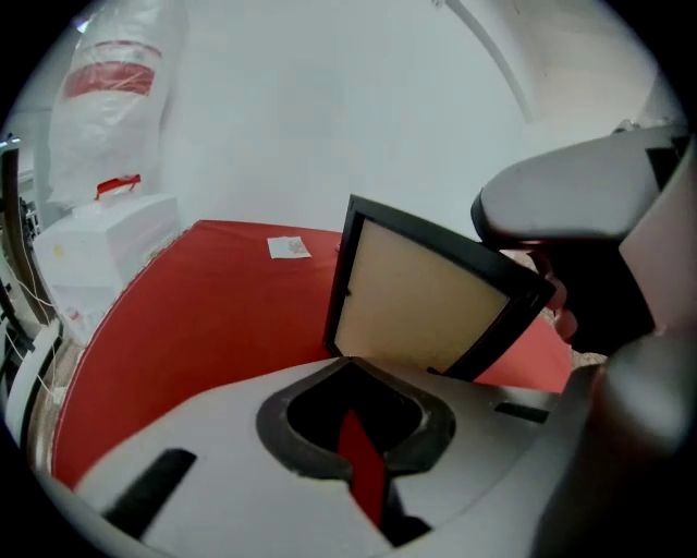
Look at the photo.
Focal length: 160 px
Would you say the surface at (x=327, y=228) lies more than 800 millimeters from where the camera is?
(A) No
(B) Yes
A
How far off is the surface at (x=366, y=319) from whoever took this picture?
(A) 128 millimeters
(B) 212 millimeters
A
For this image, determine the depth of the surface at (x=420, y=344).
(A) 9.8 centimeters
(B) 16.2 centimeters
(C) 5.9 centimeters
A
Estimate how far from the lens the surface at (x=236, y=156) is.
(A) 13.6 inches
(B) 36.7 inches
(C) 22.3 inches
A
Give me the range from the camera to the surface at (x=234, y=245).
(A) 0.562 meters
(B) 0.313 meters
B
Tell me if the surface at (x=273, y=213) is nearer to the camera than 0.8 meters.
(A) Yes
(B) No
A
